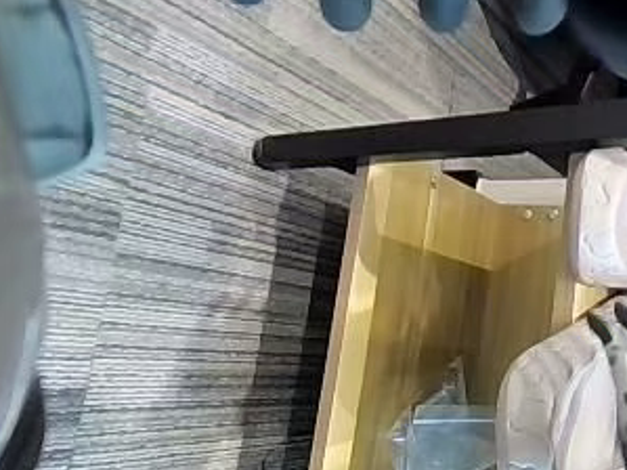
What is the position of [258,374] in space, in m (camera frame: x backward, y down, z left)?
(-0.602, 0.127, 0.048)

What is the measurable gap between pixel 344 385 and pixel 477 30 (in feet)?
1.869

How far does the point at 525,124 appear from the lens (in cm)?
41.9

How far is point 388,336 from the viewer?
55.2 centimetres

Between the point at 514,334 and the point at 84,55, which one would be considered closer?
the point at 84,55

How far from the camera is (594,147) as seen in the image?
39.1cm

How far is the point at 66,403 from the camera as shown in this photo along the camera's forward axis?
48.1cm

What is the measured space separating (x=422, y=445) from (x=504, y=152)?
0.302 meters

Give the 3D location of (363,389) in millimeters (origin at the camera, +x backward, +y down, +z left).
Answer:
(-528, 126, -41)

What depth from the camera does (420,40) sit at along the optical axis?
78.3cm

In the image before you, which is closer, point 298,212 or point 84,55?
point 84,55

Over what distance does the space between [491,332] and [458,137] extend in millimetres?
294

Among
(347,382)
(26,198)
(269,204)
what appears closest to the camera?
(26,198)

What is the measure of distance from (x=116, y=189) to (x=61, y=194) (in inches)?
1.56

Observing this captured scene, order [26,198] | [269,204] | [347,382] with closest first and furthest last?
[26,198] → [347,382] → [269,204]

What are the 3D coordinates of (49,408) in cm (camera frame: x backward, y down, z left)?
(-47.1, 11.8, 17.6)

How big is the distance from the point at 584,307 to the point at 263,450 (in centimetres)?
33.9

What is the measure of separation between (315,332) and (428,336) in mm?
118

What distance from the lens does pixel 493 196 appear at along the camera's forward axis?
720mm

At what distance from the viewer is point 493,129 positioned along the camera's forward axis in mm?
434

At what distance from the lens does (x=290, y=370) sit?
63.1 cm

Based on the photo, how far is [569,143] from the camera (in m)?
0.397

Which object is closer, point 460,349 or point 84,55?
point 84,55
